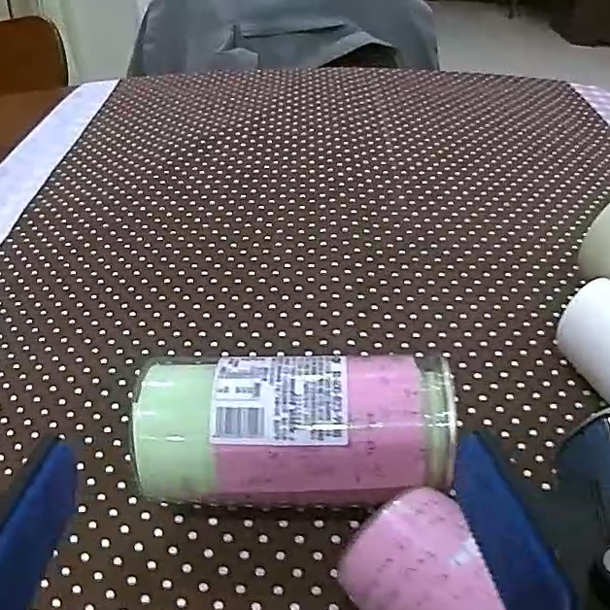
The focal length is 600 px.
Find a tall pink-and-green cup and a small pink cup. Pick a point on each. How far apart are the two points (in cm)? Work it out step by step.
Tall pink-and-green cup: pixel (291, 429), depth ≈ 22.9 cm
Small pink cup: pixel (427, 593), depth ≈ 18.0 cm
Offset across the image ≈ 6.7 cm
Depth offset = 22.9 - 18.0 = 4.9 cm
Total distance = sqrt(offset across the image^2 + depth offset^2) = sqrt(6.7^2 + 4.9^2) = 8.3 cm
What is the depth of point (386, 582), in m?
0.19
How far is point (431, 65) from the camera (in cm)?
92.1
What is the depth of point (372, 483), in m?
0.23
